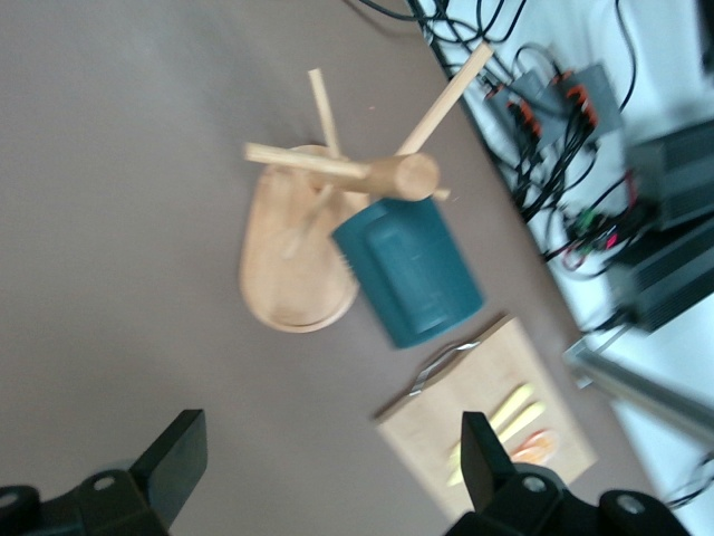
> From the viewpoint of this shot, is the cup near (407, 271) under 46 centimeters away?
Yes
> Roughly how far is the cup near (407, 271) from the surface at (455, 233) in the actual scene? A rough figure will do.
32 centimeters
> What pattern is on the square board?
It has a picture of yellow utensil-like shapes and an orange-red shape.
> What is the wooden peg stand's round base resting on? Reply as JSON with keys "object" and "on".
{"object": "wooden peg stand", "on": "grey-brown table"}
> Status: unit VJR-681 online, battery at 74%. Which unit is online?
VJR-681
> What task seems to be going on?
Hanging a cup on a rack
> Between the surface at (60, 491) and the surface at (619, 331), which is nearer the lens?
The surface at (60, 491)
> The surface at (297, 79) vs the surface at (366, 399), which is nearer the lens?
The surface at (297, 79)
